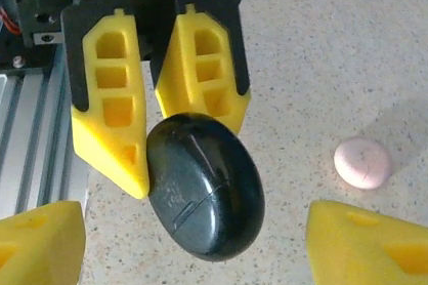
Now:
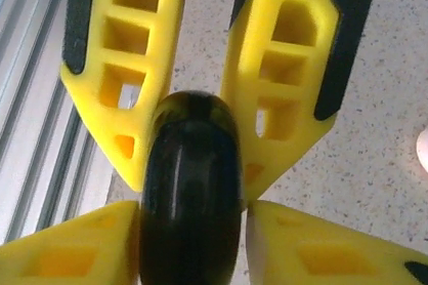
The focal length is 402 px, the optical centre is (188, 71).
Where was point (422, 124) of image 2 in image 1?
[336, 146]
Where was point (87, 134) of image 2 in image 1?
hidden
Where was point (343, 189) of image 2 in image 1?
[284, 217]
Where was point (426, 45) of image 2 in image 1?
[323, 83]
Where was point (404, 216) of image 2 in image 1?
hidden
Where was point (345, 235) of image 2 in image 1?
on the gripper
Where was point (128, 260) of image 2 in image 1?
on the gripper
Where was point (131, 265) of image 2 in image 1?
on the gripper
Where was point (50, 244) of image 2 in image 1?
on the gripper
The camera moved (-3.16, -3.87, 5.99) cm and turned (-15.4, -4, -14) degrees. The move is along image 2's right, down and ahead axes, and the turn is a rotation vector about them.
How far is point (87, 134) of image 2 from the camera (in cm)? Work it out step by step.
Match in image 1: hidden, so can't triangulate
Depth by eye ≈ 31.1 cm
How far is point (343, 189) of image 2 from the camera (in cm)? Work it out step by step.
Match in image 1: (284, 217)
Lens distortion: small
Corrected for the turn = (284, 217) rotated by (15.4, 4, 14) degrees = (283, 126)
Parallax in y = 126 − 189 = -63 px
Pixels from centre = 126 − 71 = 55 px
Depth = (focal length × move down − pixels from centre × move ahead) ÷ parallax = (402 × (-3.87) − 55 × 5.99) ÷ (-63) = (-1555.74 − 329.45) ÷ (-63) = -1885.19 ÷ (-63) = 29.9 cm
